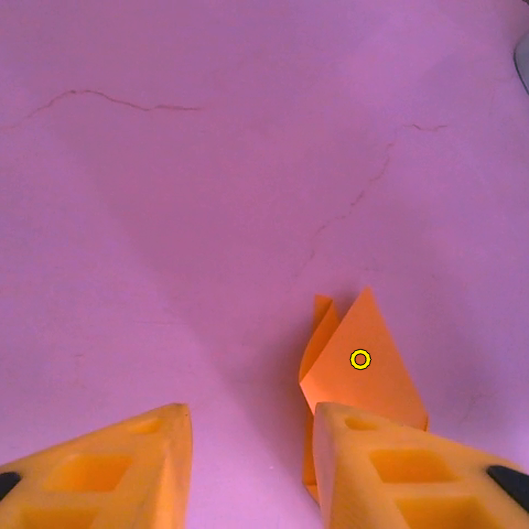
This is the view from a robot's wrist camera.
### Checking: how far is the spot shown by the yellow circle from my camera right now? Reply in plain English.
Seen from the camera, the spot shown by the yellow circle lies at a depth of 10 inches.

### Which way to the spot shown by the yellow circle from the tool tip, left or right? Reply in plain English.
With respect to the fingers, the spot shown by the yellow circle is located on the right.

